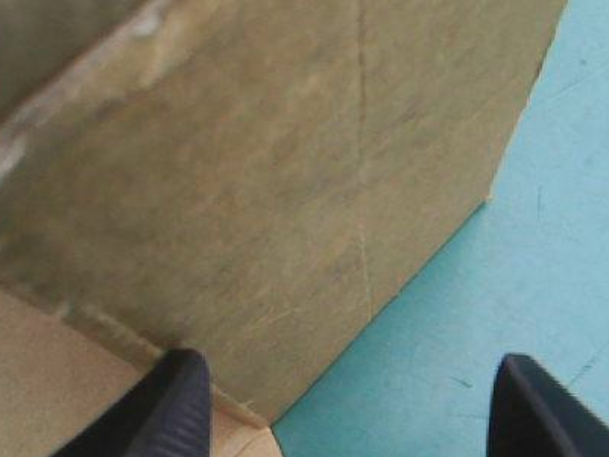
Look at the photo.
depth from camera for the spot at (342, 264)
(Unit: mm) 157 mm or so.
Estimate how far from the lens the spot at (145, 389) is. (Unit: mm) I'd estimate 103 mm.
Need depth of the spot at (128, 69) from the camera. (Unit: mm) Close to 70 mm.
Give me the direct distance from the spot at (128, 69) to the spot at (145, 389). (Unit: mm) 49 mm or so.
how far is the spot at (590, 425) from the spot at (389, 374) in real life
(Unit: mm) About 135 mm.
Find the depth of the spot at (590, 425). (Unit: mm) About 94 mm.
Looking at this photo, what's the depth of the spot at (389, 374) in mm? 227 mm from the camera.
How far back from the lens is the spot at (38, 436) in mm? Depth: 226 mm.
